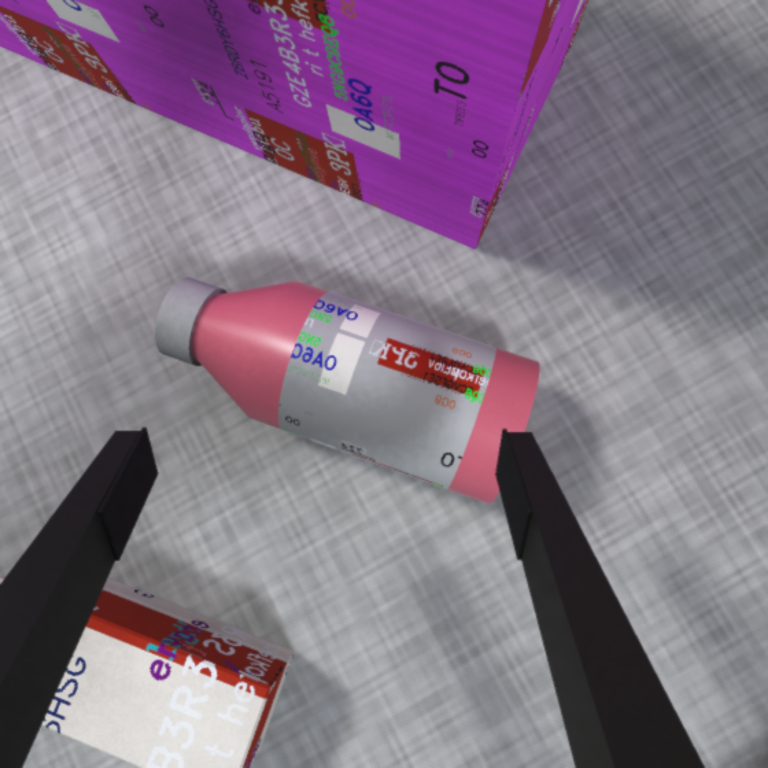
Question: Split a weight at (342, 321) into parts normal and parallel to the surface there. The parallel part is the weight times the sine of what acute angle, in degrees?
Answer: 31

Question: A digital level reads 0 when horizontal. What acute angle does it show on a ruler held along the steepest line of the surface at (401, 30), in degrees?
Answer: 90

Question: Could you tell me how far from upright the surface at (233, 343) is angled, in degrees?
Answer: 60

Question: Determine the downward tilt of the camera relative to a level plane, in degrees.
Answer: 81

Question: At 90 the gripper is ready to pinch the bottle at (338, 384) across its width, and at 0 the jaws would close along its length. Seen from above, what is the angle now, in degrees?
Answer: 20

